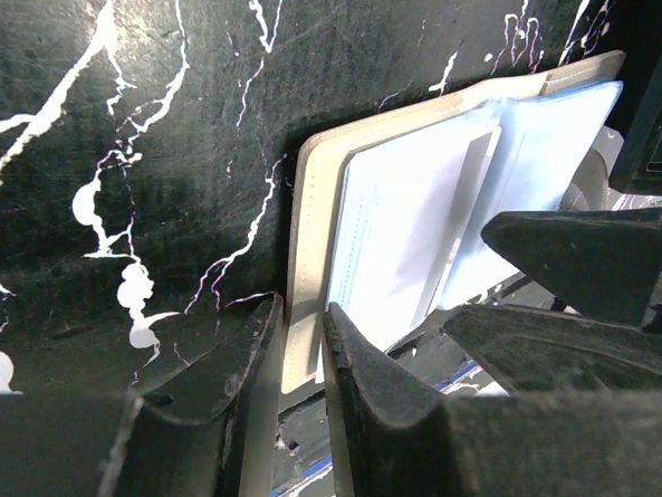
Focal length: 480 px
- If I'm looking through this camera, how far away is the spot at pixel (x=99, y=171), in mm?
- 88 millimetres
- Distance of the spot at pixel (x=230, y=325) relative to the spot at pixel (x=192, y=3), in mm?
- 88 millimetres
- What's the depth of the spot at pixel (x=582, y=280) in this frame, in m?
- 0.171 metres
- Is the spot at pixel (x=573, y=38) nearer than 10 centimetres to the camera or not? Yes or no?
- No
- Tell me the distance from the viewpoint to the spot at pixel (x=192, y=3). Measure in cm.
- 8.2 centimetres
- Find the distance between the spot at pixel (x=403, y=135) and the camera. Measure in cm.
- 13.2 centimetres
